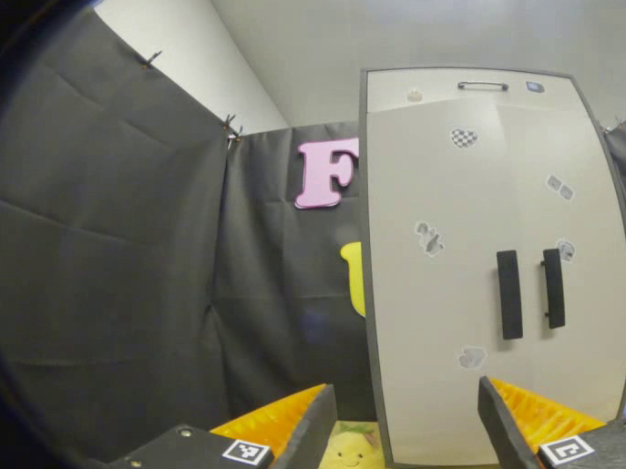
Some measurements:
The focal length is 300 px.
How far is pixel <261, 178> from where the picture was taken? (Unit: metres) No need to be exact. Digits only.
1.5
What depth does the camera see pixel <438, 78> at? (Unit: metres) No need to be exact. Digits only.
0.6
Need depth of pixel <467, 398> from the camera. (Unit: metres) No need to be exact. Digits only.
0.4
closer one? pixel <230, 155> / pixel <203, 200>
pixel <203, 200>
How far does pixel <284, 339> lie from the point of view of this shot? (Unit: metres) No need to be exact. Digits only.
1.2
Along the viewing direction, how far away is pixel <527, 264>? (Unit: metres) No need to be exact. Digits only.
0.5
